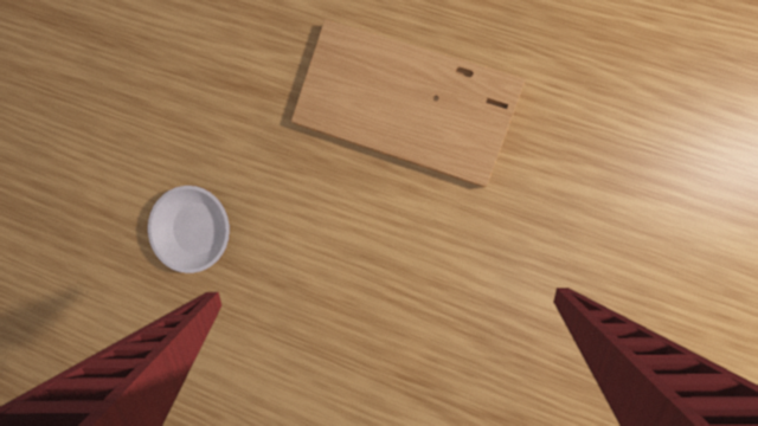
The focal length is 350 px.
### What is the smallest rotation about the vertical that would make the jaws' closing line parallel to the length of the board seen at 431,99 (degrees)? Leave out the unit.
20

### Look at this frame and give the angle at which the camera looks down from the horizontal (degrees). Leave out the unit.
83

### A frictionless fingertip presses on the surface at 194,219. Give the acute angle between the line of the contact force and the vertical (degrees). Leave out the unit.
0

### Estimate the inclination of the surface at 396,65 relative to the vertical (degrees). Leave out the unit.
90

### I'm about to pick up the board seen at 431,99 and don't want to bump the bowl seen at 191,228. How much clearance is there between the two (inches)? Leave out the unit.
3.8

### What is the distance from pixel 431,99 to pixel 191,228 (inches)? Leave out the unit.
9.8

